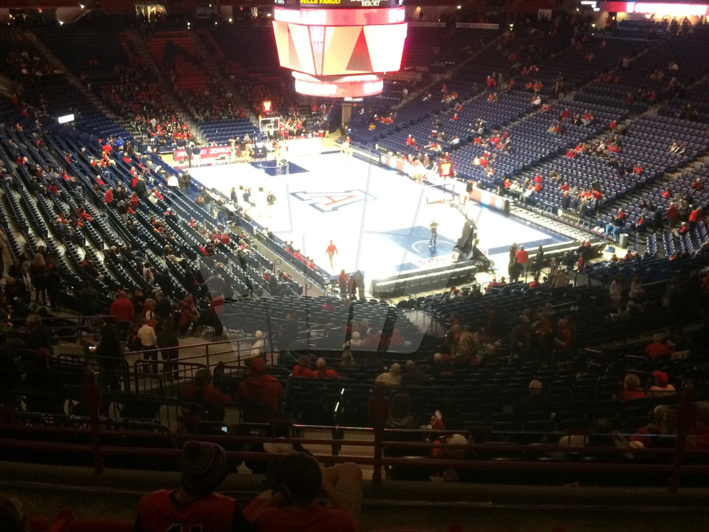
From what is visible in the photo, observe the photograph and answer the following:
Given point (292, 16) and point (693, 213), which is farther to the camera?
point (693, 213)

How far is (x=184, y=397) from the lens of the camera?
7.38 meters

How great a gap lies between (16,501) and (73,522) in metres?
2.10

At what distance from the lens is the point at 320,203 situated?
2810cm

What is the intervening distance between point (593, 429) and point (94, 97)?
37571 millimetres

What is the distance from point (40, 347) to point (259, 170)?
25.4 metres

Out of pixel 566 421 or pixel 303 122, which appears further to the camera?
pixel 303 122

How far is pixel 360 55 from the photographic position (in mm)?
14629

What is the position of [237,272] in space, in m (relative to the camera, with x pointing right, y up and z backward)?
(-2.93, -0.17, -17.55)

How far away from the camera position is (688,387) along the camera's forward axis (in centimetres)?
486

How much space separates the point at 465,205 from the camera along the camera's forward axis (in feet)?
91.0

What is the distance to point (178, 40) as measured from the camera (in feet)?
146

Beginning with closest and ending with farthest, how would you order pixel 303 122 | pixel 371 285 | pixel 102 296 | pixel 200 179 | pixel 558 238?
pixel 102 296
pixel 371 285
pixel 558 238
pixel 200 179
pixel 303 122

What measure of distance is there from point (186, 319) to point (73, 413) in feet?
22.1

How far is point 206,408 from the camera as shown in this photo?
6.82 meters

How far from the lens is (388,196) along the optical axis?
29217 millimetres

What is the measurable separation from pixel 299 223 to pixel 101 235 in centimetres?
829

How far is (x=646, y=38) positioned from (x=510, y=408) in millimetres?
31022

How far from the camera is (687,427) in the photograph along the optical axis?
505 cm

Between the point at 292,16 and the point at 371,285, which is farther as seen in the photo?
the point at 371,285

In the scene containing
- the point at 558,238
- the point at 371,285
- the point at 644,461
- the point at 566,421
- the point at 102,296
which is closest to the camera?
the point at 644,461

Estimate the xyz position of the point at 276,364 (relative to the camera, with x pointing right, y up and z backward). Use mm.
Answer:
(-1190, -1496, -10771)

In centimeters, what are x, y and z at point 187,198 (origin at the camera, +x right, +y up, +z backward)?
(-600, 242, -2504)
